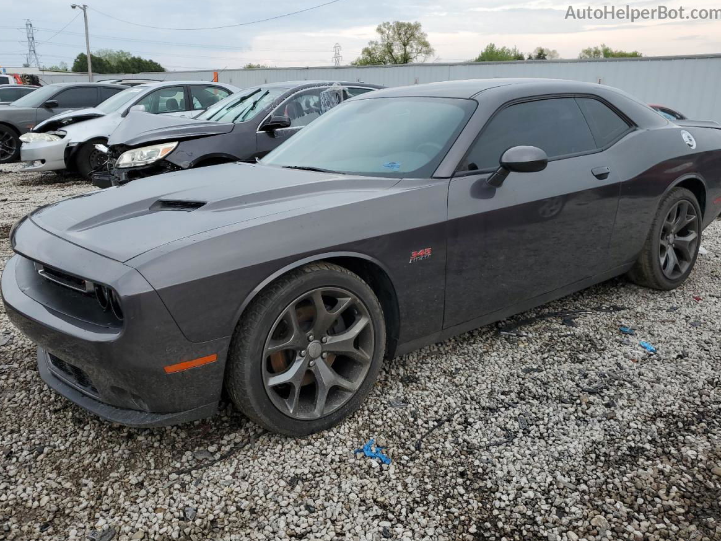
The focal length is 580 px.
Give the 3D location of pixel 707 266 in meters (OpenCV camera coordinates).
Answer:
(3.07, -0.04, 5.06)

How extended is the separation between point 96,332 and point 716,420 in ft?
9.02

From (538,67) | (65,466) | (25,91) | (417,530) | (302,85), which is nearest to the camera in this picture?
(417,530)

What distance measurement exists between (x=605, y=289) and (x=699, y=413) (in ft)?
5.78

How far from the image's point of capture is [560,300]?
13.9 feet

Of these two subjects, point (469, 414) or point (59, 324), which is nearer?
point (59, 324)

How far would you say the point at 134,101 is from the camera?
372 inches

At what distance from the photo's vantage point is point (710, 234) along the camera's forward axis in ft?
20.4

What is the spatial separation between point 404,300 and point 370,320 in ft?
0.71

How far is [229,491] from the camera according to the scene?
231 centimetres

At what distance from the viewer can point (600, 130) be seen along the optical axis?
374 cm

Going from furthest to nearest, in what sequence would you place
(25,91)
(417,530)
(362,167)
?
(25,91)
(362,167)
(417,530)

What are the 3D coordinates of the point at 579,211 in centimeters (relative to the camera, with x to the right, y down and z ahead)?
(130, -35, 341)

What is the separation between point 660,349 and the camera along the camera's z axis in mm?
3422

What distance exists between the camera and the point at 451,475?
2359mm

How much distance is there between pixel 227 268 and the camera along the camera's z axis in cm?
221

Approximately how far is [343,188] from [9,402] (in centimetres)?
200

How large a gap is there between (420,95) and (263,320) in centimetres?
187

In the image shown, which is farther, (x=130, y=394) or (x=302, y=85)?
(x=302, y=85)

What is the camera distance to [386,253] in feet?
8.69

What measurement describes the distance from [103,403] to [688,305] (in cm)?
383

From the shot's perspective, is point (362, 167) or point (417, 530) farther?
point (362, 167)

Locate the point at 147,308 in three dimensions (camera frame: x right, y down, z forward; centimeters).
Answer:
(-76, 13, 207)
